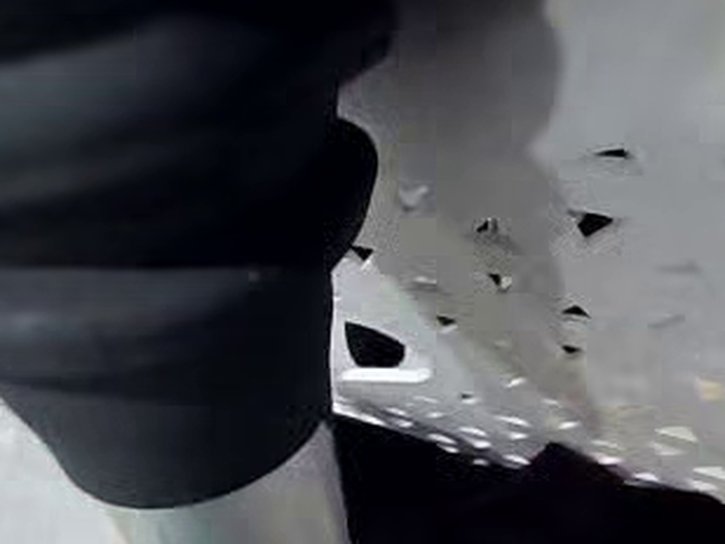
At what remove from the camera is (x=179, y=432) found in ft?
0.218

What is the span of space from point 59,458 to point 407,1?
2.14 inches

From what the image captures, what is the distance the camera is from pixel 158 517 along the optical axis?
0.241 feet

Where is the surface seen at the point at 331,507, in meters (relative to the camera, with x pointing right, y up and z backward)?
(-0.003, -0.025, -0.074)

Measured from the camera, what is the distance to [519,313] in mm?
95

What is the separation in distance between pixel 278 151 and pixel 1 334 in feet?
0.085

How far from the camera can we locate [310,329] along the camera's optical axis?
0.067 meters

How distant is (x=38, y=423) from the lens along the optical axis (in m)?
0.069

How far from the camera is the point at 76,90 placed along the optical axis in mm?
47

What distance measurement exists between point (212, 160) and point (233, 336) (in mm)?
15

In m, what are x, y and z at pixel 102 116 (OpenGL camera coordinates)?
(-0.016, 0.009, -0.048)

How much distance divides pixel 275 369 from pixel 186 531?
23 mm

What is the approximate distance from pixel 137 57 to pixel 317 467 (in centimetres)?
4.3

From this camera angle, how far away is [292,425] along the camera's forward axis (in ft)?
0.238

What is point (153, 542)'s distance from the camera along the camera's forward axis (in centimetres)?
7.7

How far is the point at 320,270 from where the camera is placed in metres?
0.066

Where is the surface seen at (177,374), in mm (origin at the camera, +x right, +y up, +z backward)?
(-16, -9, -62)
